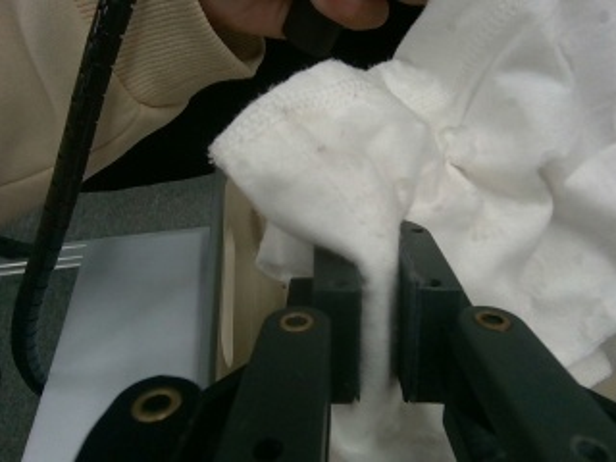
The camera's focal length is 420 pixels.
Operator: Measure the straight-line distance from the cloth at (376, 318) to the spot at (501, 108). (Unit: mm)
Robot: 104 millimeters
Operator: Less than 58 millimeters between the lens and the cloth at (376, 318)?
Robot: no
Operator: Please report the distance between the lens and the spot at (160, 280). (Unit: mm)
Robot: 299 millimeters
